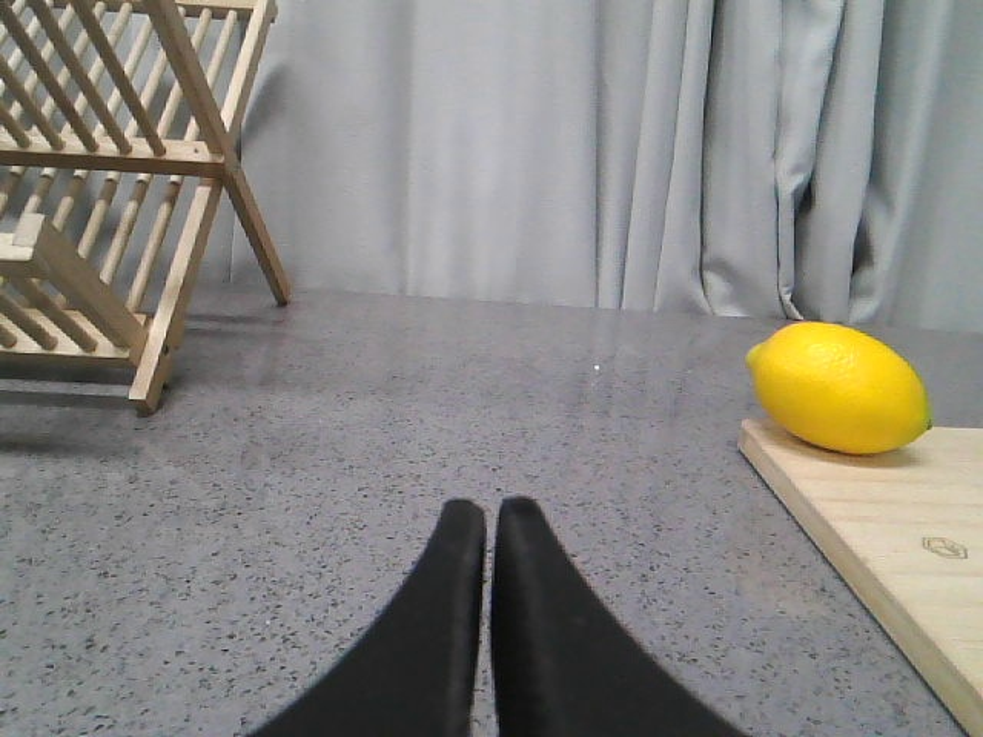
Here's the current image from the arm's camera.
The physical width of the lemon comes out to 6.3 centimetres.
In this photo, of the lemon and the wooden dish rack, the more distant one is the wooden dish rack.
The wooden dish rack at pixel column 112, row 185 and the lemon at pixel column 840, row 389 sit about 49.0 centimetres from each other.
